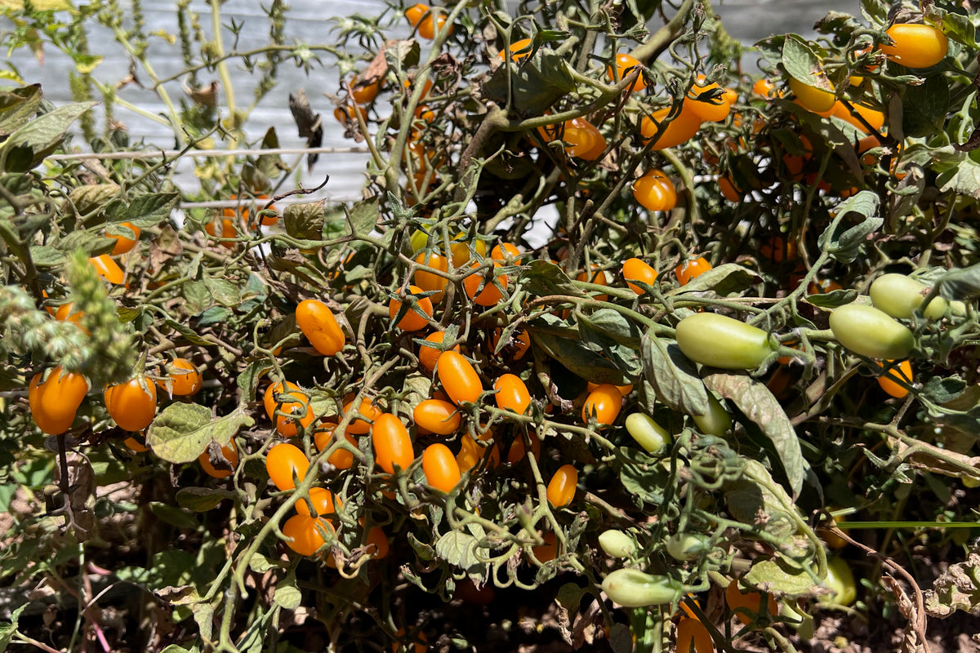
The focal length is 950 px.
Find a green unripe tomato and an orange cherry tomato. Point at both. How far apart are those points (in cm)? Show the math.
Green unripe tomato: at (723, 342), depth ≈ 36.2 cm
Orange cherry tomato: at (55, 399), depth ≈ 41.7 cm
Offset in the image plane ≈ 28.0 cm
Depth offset = 41.7 − 36.2 = 5.5 cm
Straight-line distance = √(offset in the image plane² + depth offset²) = √(28.0² + 5.5²) = 28.5 cm
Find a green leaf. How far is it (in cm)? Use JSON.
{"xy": [764, 420], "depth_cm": 37.7}
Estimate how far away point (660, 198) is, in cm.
53.8
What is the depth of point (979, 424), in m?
0.414
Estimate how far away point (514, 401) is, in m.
0.445
